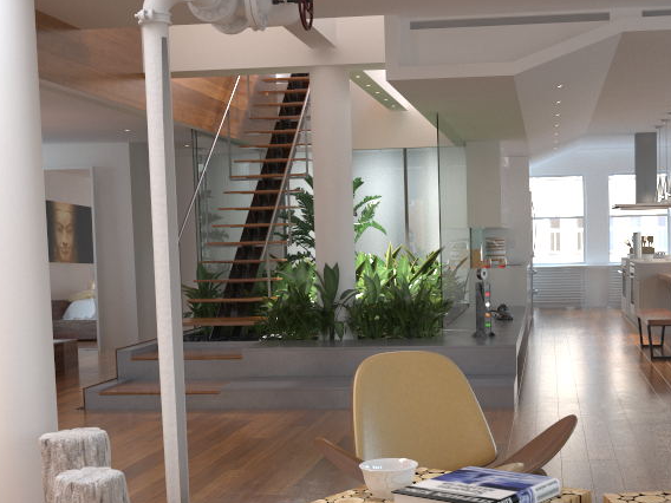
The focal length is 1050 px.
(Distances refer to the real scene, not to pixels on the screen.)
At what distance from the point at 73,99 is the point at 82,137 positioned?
3.06 meters

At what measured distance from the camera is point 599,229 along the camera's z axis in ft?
54.7

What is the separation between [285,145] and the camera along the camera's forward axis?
11.0 meters

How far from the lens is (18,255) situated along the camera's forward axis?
15.1 ft

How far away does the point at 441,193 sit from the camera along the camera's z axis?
9.27 m

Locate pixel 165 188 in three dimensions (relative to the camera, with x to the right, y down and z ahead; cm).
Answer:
(-73, -27, 471)

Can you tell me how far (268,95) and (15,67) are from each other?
7531 mm

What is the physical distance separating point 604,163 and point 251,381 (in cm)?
1043

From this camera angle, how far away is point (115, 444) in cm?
632

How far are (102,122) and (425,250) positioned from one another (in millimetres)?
4305

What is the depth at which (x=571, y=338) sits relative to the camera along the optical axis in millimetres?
11681

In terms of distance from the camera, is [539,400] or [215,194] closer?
[539,400]

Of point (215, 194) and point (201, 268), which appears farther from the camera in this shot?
point (215, 194)

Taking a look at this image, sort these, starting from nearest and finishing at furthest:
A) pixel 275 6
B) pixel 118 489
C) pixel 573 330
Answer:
pixel 118 489
pixel 275 6
pixel 573 330

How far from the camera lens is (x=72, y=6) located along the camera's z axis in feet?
23.0

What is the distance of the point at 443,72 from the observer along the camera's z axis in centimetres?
724

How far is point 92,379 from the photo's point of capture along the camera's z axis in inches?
373

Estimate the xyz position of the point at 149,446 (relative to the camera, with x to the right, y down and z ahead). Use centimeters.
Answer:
(-108, 115, 619)

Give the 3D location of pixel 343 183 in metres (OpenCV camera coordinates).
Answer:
(0.07, -0.55, 8.59)

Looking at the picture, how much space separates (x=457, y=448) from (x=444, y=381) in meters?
0.27

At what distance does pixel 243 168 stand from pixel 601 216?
279 inches

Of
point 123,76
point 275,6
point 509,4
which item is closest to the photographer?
point 275,6

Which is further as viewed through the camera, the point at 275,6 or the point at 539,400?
the point at 539,400
